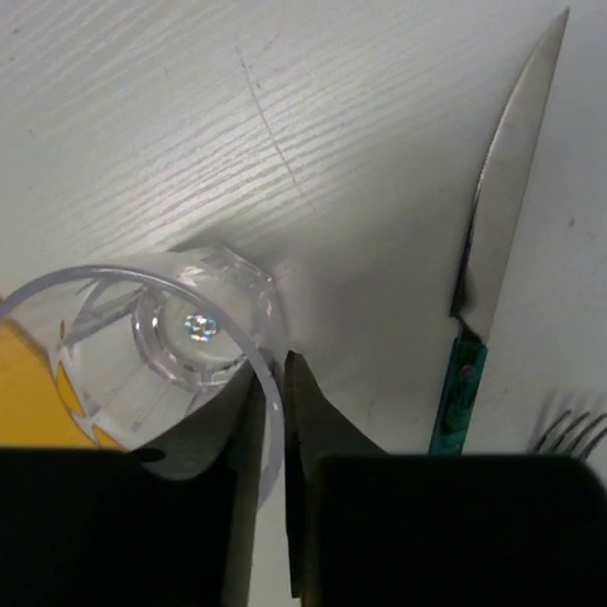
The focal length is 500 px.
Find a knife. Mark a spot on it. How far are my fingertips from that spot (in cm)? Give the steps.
Where the fingertips would meet: pixel (276, 366), depth ≈ 14.9 cm
Knife: pixel (508, 158), depth ≈ 18.2 cm
Ahead = object depth - fingertip depth = 18.2 - 14.9 = 3.3 cm
Right of the fingertips ≈ 8.4 cm
Down from the fingertips ≈ -7.3 cm
Distance = √(ahead² + right² + down²) = √(3.3² + 8.4² + (-7.3)²) = 11.6 cm
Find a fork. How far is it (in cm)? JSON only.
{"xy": [579, 445], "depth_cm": 21.1}
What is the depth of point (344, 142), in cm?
18.6
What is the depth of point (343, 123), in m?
0.184
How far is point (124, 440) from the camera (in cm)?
24.1
